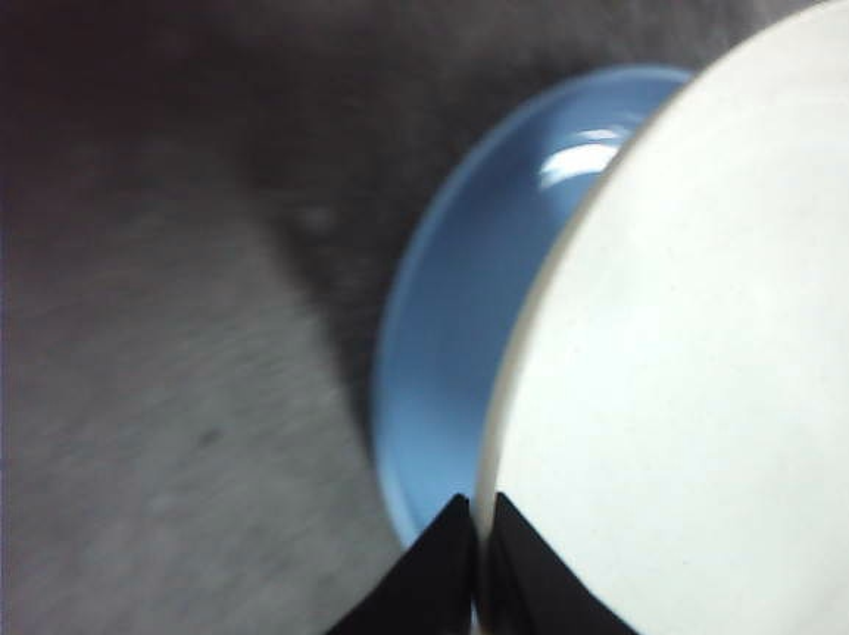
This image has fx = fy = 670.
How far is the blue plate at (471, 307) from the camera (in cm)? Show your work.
Physical size ~ 15.0 cm
Opposite edges: (379, 485), (594, 72)
Size in pixels = sqrt((594 - 379)**2 + (485 - 72)**2) = 466 px
Distance from the camera = focal length * physical size / size in pixels = 670 * 15.0 / 466 = 21.6 cm
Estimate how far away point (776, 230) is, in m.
0.15
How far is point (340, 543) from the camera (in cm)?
22.1
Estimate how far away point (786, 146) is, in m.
0.14
